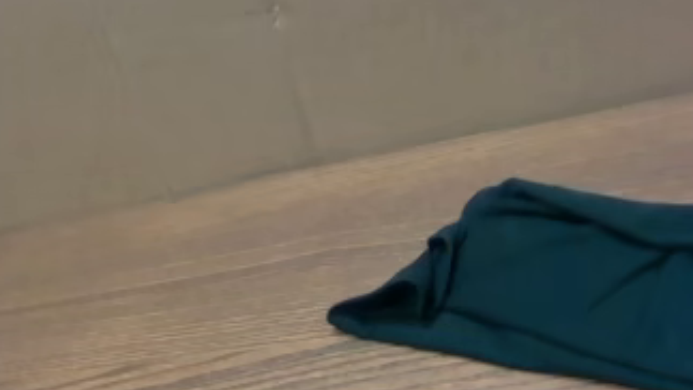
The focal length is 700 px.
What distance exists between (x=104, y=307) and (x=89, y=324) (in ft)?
0.068

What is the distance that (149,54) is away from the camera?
1.998 feet

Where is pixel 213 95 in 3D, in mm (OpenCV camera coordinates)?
(-122, -91, 628)

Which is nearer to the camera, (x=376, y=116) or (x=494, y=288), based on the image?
(x=494, y=288)

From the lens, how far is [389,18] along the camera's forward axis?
1.945 ft

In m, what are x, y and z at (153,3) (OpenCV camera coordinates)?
(-0.167, -0.166, 0.588)

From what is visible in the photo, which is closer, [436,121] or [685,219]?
[685,219]

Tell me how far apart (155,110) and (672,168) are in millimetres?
427

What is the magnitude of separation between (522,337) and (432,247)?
8.8 cm

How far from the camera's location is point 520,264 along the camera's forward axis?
16.03 inches

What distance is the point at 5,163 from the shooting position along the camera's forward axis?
26.22 inches

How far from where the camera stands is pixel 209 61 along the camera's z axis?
612 mm

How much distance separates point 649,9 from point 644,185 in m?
0.176

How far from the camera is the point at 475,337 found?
15.10 inches

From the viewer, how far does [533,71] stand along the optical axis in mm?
612

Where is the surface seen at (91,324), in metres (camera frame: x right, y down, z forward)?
(-0.188, 0.096, 0.495)

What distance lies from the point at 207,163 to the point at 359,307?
29.7 centimetres

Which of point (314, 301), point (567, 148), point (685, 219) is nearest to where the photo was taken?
point (685, 219)

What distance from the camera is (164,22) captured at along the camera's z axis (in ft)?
1.952

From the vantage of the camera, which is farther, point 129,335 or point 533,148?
point 533,148

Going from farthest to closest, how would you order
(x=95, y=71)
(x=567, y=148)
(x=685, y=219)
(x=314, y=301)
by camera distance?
(x=95, y=71), (x=567, y=148), (x=314, y=301), (x=685, y=219)

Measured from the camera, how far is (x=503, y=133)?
620 mm

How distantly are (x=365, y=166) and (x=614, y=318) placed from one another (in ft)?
1.000
